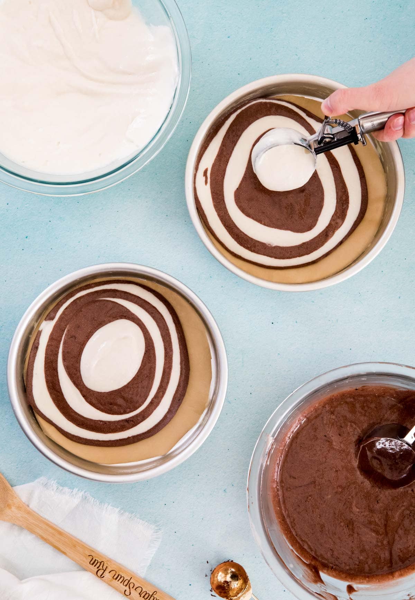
depth at the metal cookie scoop at (x=310, y=146)	65 cm
